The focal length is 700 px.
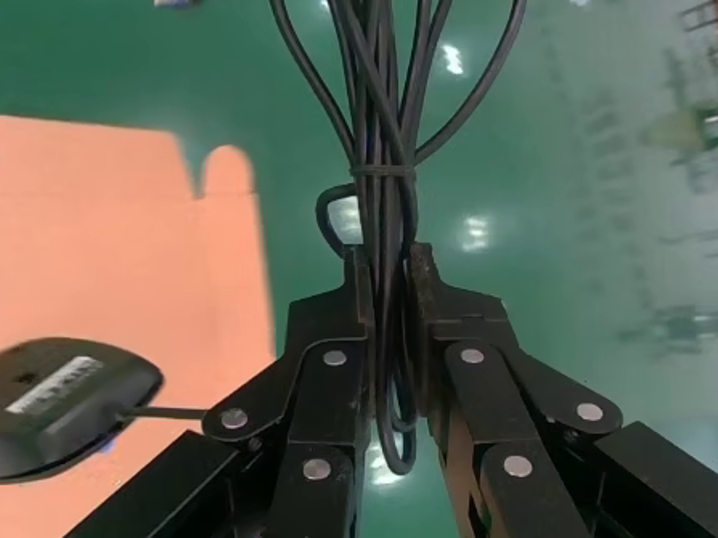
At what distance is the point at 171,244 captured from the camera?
0.472m

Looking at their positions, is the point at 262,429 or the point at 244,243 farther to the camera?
the point at 244,243

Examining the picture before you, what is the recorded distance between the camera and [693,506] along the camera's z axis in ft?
0.273

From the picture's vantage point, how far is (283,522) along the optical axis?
8.0cm

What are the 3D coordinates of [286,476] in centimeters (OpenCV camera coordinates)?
(-0.9, 2.6, 8.7)

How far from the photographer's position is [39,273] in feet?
1.315

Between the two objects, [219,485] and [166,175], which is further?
[166,175]

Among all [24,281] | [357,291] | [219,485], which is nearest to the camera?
[219,485]

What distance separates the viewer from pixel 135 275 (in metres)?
0.448

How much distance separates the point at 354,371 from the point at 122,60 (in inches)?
20.06

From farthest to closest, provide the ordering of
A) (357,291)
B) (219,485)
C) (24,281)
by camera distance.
(24,281)
(357,291)
(219,485)

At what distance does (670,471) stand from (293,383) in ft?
0.178

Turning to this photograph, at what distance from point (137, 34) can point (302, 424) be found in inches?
21.40

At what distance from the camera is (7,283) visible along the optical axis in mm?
387

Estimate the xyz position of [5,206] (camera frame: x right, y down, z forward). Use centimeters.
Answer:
(-20.1, -3.6, 39.2)

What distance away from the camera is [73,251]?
16.46 inches

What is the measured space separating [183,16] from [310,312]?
552 mm

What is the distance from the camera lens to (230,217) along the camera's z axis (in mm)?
504

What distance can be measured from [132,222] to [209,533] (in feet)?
1.279

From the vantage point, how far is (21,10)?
48.8 centimetres

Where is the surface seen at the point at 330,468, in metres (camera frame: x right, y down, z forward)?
(-0.004, 0.025, 0.089)

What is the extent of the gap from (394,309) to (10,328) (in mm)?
312

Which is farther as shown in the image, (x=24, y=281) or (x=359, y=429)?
(x=24, y=281)
